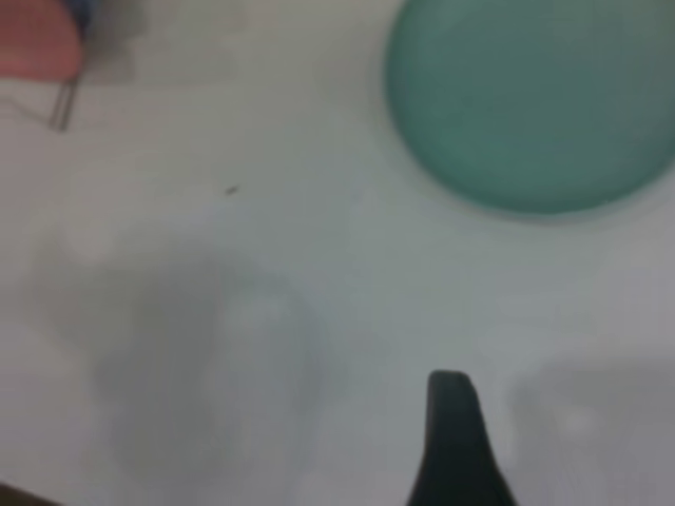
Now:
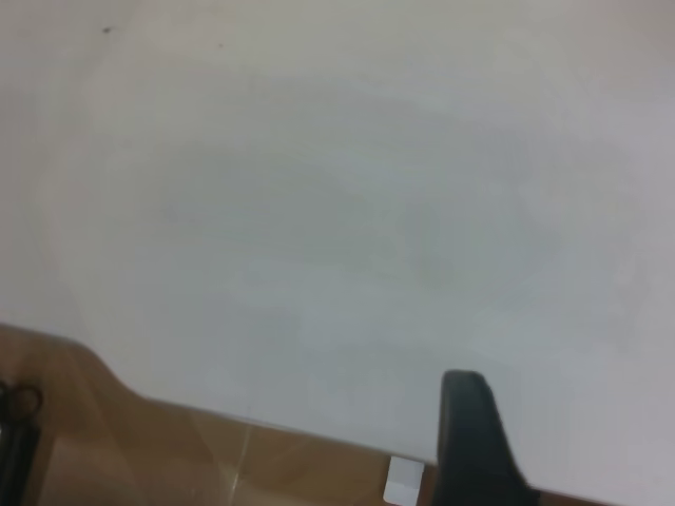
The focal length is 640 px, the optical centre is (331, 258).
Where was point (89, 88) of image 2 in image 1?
[213, 269]
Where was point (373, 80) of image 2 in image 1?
[536, 236]
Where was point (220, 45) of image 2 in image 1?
[347, 203]
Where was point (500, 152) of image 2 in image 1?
out of view
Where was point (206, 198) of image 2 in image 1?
[342, 404]
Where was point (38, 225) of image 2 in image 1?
[177, 436]
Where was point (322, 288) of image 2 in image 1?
out of view
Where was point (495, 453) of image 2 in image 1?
on the gripper
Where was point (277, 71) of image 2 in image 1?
[414, 231]
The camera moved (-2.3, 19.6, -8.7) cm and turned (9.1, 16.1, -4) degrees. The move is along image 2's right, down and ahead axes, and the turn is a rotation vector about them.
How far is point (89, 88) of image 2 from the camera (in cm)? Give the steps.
In image 1: (213, 269)
Lens distortion: small
Corrected for the turn = (213, 269) rotated by (-9.1, -16.1, 4) degrees = (3, 363)
Parallax in y = 363 - 88 = 275 px
Pixels from centre = 363 - 258 = 105 px
Depth = (focal length × move down - pixels from centre × move ahead) / parallax = (640 × 19.6 - 105 × (-8.7)) / 275 = (12544 - (-913.5)) / 275 = 13457.5 / 275 = 48.9 cm
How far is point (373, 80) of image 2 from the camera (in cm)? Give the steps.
In image 1: (536, 236)
Lens distortion: small
Corrected for the turn = (536, 236) rotated by (-9.1, -16.1, 4) degrees = (348, 345)
Parallax in y = 345 - 80 = 265 px
Pixels from centre = 345 - 258 = 87 px
Depth = (focal length × move down - pixels from centre × move ahead) / parallax = (640 × 19.6 - 87 × (-8.7)) / 265 = (12544 - (-756.9)) / 265 = 13300.9 / 265 = 50.2 cm
